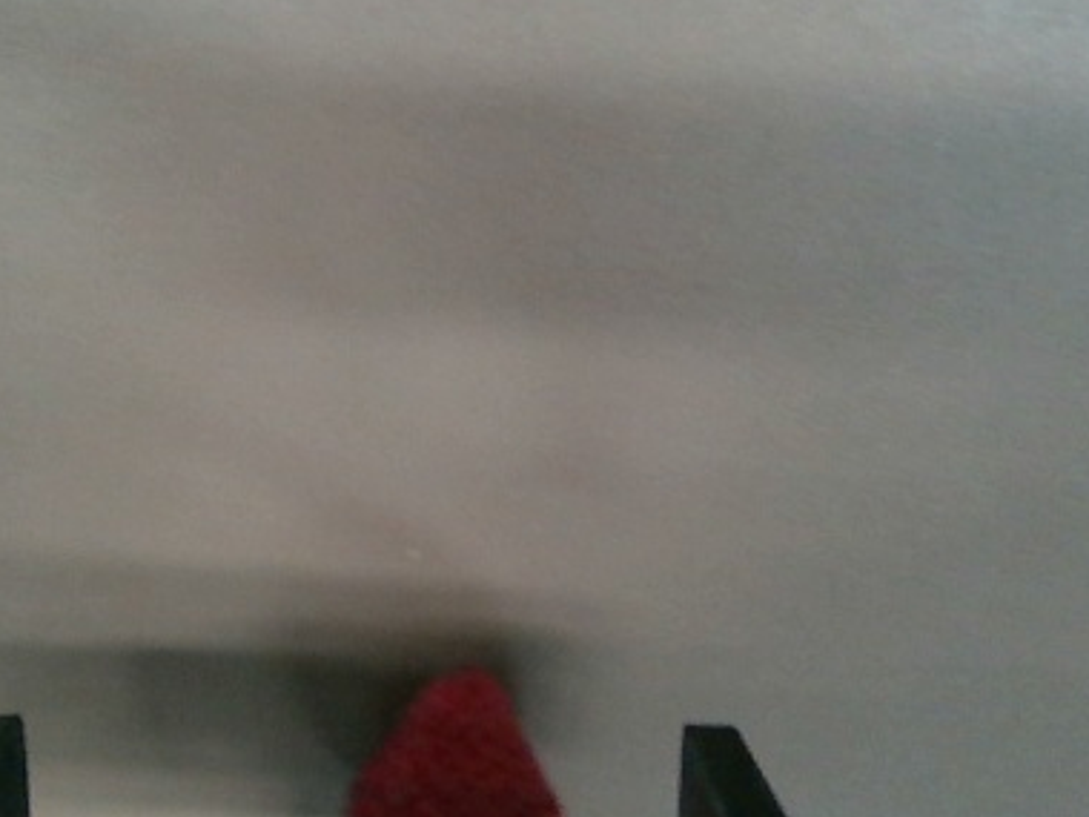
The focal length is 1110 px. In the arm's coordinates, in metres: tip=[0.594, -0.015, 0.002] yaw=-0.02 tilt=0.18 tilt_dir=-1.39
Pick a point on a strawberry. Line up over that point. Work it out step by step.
Strawberry: at (451, 809)
Spot straight below the gripper: (364, 743)
Gap right in the image ~ 0.012 m
Gap up in the image ~ 0.000 m
Image right, in the arm's axes = (cos(yaw), sin(yaw)) = (cos(-0.02), sin(-0.02)) = (1.000, -0.020)
Image up, in the arm's axes = (-sin(yaw), cos(yaw)) = (0.020, 1.000)
Move = gap right * image right + gap up * image up = 0.012 * (1.000, -0.020) + 0.000 * (0.020, 1.000) = (0.012, 0.000) m
Target = tip + move = (0.594, -0.015) + (0.012, 0.000) = (0.606, -0.015) m
Length of the move = sqrt(0.012**2 + 0.000**2) = 0.012 m
Lined up to begin with (within 0.02 m)? 0.012 < 0.02, so yes
